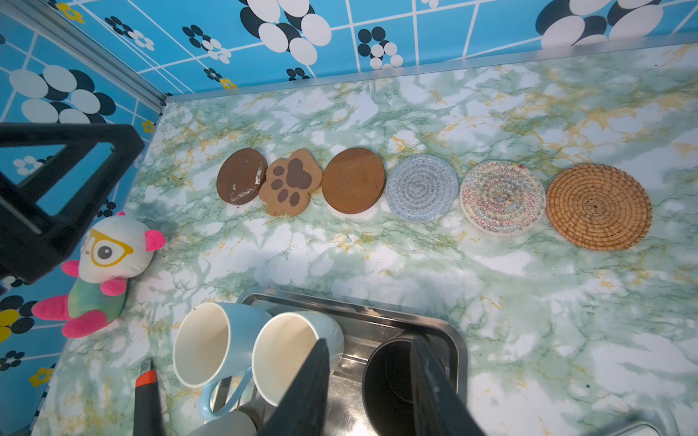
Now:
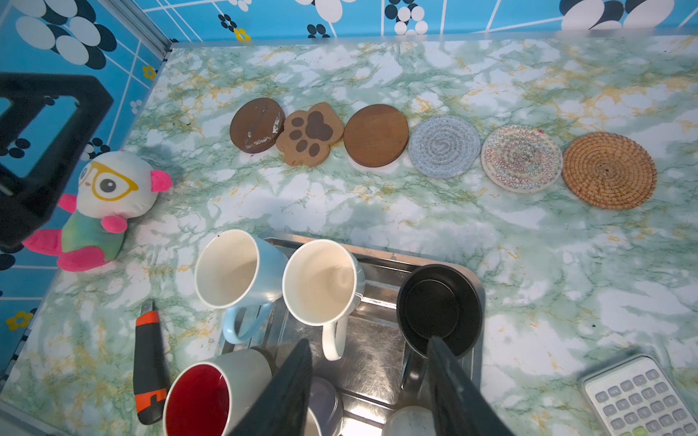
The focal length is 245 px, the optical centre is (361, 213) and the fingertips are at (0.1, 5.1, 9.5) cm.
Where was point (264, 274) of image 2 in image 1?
[241, 343]
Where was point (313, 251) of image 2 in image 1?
[282, 322]
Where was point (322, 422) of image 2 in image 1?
out of view
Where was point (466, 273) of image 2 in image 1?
[445, 329]
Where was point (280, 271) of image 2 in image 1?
[252, 344]
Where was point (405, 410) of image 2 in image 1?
out of view
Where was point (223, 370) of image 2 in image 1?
out of view
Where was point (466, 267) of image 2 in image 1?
[447, 321]
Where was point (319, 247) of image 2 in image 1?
[287, 318]
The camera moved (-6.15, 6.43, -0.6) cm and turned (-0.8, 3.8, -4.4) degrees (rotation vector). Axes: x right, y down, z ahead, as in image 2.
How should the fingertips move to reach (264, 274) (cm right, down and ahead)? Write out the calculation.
Same point in image 1: (241, 343)
Lens distortion: small
With the camera's turn undone = (241, 343) rotated by (0.8, -3.8, 4.4) degrees = (211, 333)
Shift in y = 333 - 274 = 59 px
Pixels from centre = 333 - 213 = 120 px
Depth = (focal length * move down - pixels from centre * move ahead) / shift = (245 * 6.43 - 120 * (-0.6)) / 59 = (1575.35 - (-72)) / 59 = 1647.35 / 59 = 27.9 cm
Right of the camera ≈ -11.2 cm
Down from the camera ≈ 6.5 cm
From the fingertips = (right, down, depth) - fingertips = (-11.2, 6.5, 27.9) - (0.1, 5.1, 9.5) = (-11.3, 1.4, 18.4) cm
Between the fingers? no
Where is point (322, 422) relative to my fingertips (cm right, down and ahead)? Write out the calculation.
Same point in image 1: out of view, so can't triangulate
Estimated depth ≈ 23.5 cm
Right of the camera ≈ -3.9 cm
Down from the camera ≈ 18.9 cm
From the fingertips = (right, down, depth) - fingertips = (-3.9, 18.9, 23.5) - (0.1, 5.1, 9.5) = (-4.0, 13.8, 14.0) cm
Between the fingers? no
